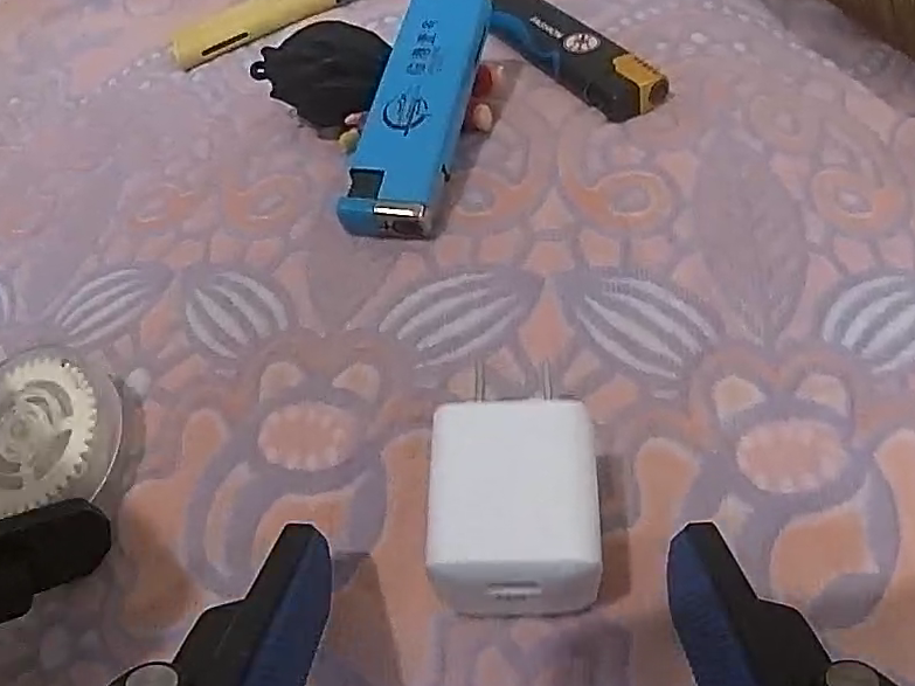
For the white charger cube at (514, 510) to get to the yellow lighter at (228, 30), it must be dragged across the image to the left.
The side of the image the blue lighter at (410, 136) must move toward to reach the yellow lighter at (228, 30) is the left.
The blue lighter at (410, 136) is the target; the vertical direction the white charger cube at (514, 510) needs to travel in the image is up.
